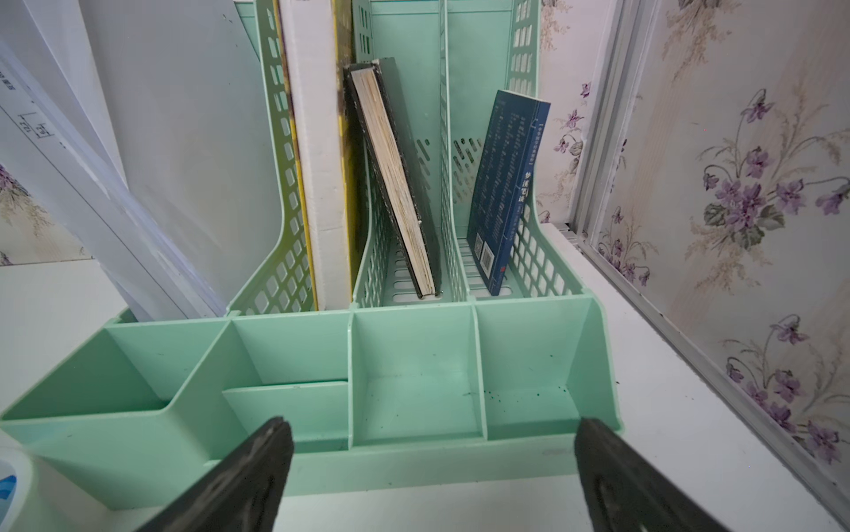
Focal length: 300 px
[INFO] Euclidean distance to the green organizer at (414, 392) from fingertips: 0.126 metres
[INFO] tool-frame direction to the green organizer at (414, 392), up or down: down
